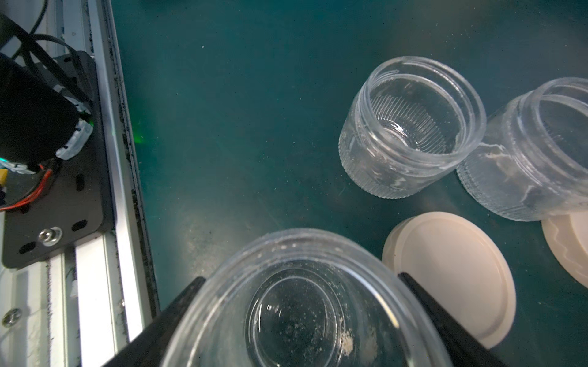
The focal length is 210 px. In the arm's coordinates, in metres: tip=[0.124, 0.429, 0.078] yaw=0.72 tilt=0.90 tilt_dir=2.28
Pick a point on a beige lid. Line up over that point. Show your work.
Beige lid: pixel (438, 247)
Going straight down, the gripper lands at: (294, 283)
Error right in the picture ≈ 0.102 m
Error up in the picture ≈ 0.022 m
Picture right, in the arm's axes = (cos(yaw), sin(yaw)) = (cos(0.72), sin(0.72)) = (0.752, 0.659)
Picture up, in the arm's axes = (-sin(yaw), cos(yaw)) = (-0.659, 0.752)
Move = error right × picture right + error up × picture up = 0.102 × (0.752, 0.659) + 0.022 × (-0.659, 0.752) = (0.062, 0.084) m
Target = tip + move = (0.124, 0.429) + (0.062, 0.084) = (0.186, 0.513) m
Length of the move = √(0.062² + 0.084²) = 0.104 m
Lined up before the move (within 0.02 m)? 0.104 ≥ 0.02, so no
